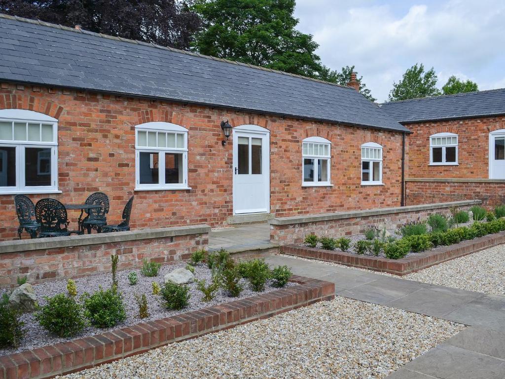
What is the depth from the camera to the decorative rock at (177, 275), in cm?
571.5
